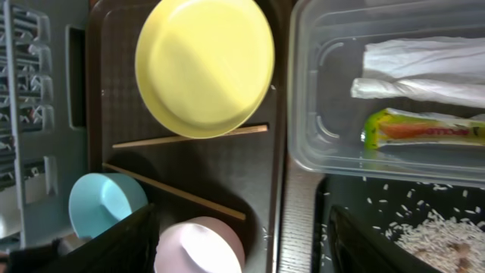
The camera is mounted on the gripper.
The end effector points straight at the yellow plate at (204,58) after shifting 4.7cm left and 3.1cm up.
Relative to the end effector, the dark brown serving tray at (226,169) falls on the left.
Projected onto the approach axis, the distance from the fingertips to the dark brown serving tray at (226,169) comes to 20.0cm.
